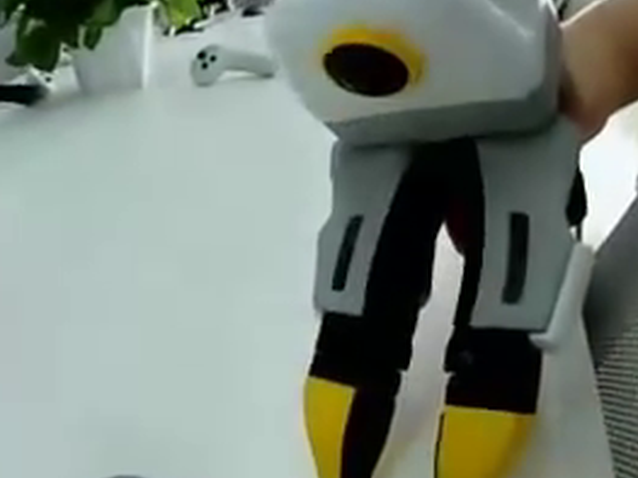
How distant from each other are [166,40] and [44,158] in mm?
810

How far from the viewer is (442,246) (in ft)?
0.96

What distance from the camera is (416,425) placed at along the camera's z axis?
0.604 feet

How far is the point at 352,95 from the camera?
142 mm

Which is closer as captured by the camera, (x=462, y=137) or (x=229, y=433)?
(x=462, y=137)

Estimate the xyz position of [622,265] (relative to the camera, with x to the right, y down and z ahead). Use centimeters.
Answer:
(16.4, 1.2, 24.3)

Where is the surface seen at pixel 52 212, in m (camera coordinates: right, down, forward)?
(-0.220, -0.026, 0.380)

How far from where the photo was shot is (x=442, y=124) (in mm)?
148

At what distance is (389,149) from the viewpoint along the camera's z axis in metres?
0.17

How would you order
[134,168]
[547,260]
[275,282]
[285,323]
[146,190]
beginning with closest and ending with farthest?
1. [547,260]
2. [285,323]
3. [275,282]
4. [146,190]
5. [134,168]

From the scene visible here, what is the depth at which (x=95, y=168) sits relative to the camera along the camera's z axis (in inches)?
17.75

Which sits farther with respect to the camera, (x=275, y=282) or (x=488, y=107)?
(x=275, y=282)

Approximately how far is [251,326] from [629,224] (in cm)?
20.7

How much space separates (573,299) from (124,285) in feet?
0.79

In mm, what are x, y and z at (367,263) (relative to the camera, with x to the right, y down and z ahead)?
(16, 8, 165)

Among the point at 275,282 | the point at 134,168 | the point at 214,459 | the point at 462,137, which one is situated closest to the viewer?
the point at 462,137

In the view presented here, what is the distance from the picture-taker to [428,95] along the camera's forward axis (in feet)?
0.44

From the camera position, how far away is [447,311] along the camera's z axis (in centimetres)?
24.2

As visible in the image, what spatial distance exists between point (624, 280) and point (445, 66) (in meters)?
0.19

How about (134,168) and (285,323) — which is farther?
(134,168)

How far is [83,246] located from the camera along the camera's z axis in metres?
0.33

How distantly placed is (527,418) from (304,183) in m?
0.28

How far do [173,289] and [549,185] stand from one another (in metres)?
0.21
